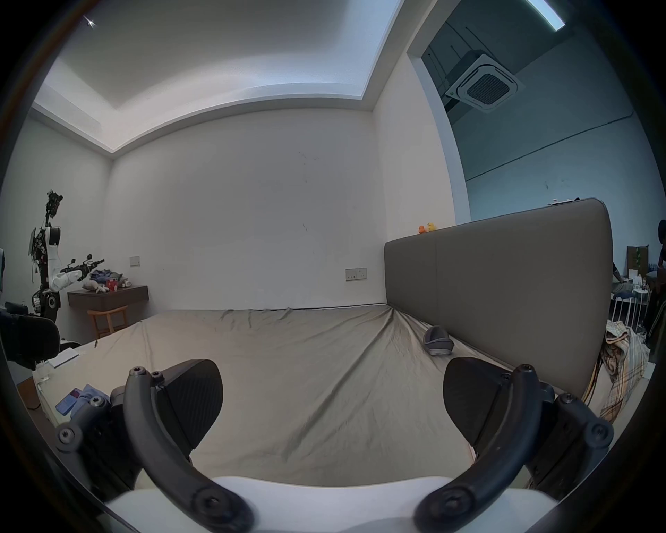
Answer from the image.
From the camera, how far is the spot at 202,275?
4.7 feet
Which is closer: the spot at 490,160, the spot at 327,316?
the spot at 327,316
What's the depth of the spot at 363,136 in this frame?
5.2 feet
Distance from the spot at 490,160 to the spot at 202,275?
22.6 feet
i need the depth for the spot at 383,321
3.7 feet
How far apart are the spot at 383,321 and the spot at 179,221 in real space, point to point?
6.1 feet
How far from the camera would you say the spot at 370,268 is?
5.3 feet
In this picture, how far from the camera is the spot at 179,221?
4.5 feet
